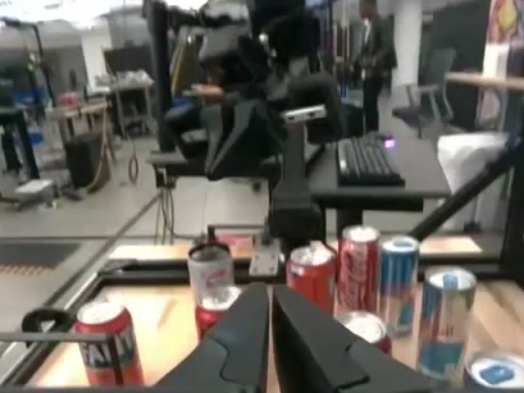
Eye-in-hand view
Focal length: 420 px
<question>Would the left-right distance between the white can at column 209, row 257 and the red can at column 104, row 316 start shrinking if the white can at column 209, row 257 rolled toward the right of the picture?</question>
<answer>no</answer>
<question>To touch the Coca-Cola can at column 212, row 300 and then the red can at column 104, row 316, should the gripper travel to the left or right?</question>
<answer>left</answer>
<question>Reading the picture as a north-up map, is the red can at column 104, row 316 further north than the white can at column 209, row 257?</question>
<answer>no</answer>
